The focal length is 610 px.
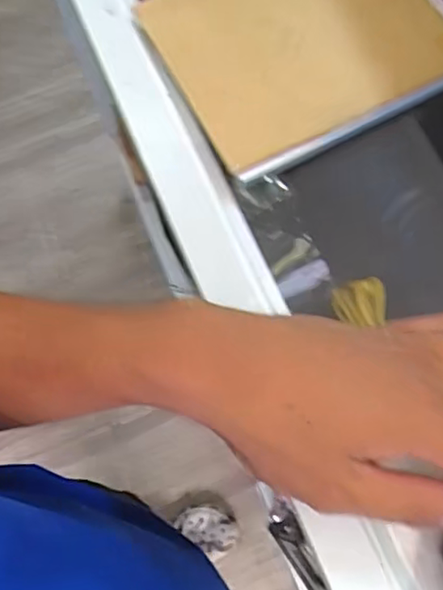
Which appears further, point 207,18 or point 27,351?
point 207,18

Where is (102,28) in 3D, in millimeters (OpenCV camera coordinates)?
(-74, -165, 382)

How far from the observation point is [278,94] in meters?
0.359

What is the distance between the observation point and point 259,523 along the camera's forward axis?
50.38 inches

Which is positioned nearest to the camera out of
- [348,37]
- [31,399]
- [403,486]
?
[403,486]

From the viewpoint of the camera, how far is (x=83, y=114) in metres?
1.652

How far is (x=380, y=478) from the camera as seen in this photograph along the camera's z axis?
0.243m

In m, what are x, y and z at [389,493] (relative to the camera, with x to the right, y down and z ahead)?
(0.068, 0.080, 0.244)

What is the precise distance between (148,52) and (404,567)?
1.038 feet

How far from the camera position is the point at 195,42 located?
1.217ft

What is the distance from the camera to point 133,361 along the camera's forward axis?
0.273 meters

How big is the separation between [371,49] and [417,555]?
26.3 centimetres

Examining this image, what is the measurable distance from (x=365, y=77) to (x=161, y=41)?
12.6 centimetres

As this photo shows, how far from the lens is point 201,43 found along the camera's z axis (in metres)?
0.370

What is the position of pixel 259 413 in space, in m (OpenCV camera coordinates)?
(0.016, 0.047, 0.243)

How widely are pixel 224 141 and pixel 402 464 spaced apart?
223 mm

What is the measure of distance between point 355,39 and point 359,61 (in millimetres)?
12

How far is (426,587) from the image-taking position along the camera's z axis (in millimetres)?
273

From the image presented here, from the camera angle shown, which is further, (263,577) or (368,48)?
(263,577)

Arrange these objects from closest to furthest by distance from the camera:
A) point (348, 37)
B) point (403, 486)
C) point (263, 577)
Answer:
1. point (403, 486)
2. point (348, 37)
3. point (263, 577)

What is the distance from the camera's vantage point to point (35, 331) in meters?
0.299

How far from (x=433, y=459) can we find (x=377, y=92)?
0.203 metres
